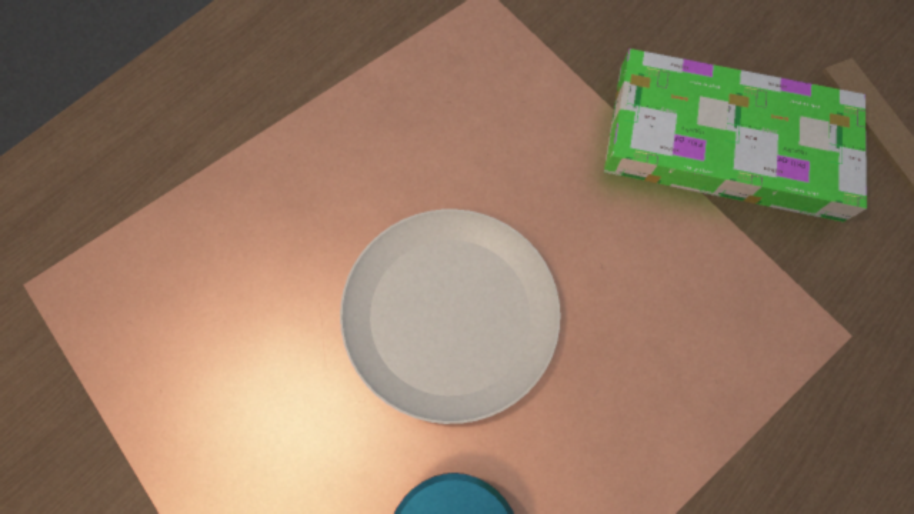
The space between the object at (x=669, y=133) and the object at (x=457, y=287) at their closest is 0.096 meters.
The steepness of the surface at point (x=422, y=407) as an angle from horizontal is 37 degrees.
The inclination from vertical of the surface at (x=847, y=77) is 90 degrees.
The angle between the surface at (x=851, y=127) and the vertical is 90 degrees.
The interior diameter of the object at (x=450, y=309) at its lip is 0.158 meters.
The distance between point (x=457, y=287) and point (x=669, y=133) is 0.210 meters.
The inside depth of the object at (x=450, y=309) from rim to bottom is 0.014 meters.
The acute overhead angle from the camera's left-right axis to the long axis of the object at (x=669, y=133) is 13 degrees.
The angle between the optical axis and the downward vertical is 20 degrees.
